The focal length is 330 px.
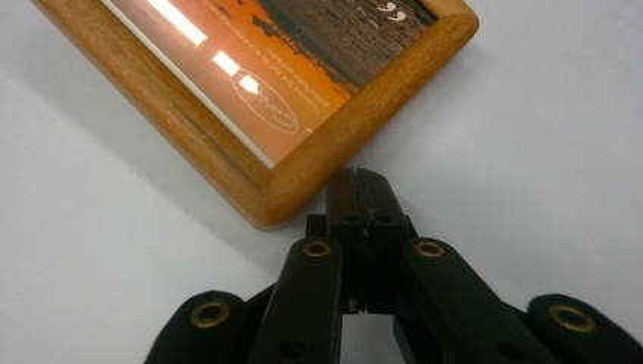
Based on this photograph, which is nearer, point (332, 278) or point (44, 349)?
point (332, 278)

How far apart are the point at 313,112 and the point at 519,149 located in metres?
0.082

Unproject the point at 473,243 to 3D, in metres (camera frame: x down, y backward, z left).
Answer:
(0.021, -0.113, -0.052)

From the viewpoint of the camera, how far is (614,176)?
125 mm

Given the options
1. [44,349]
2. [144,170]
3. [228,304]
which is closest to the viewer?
[228,304]

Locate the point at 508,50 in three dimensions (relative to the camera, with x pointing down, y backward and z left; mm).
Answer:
(-61, -153, -88)

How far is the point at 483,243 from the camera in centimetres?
11.3

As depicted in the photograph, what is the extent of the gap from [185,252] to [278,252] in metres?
0.031

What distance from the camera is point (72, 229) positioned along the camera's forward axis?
0.111 metres

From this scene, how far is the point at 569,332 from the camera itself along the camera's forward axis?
0.052 m

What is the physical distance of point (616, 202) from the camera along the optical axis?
120 millimetres

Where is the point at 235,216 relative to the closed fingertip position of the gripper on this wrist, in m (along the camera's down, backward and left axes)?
(0.006, -0.004, 0.039)

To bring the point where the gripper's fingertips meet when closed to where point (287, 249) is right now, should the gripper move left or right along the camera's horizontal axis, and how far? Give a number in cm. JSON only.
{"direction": "left", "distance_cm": 2.0}

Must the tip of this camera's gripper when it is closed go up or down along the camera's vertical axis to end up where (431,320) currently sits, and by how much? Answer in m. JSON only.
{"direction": "down", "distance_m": 0.018}

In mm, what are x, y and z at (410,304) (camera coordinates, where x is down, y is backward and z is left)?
(26, -70, -19)

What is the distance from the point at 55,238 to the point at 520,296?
154mm

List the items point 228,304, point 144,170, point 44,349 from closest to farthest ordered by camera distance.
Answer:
1. point 228,304
2. point 44,349
3. point 144,170

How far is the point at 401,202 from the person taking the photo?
11.7 cm

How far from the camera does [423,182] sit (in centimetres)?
12.3

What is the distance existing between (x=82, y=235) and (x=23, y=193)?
0.030 meters

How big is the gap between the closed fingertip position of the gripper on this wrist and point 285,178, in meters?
0.022

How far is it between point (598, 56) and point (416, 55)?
9.5 cm

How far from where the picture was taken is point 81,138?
128 mm

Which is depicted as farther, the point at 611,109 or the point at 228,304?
the point at 611,109

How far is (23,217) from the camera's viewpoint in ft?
0.370

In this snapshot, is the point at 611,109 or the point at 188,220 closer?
the point at 188,220

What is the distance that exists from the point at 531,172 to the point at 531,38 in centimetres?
7.5
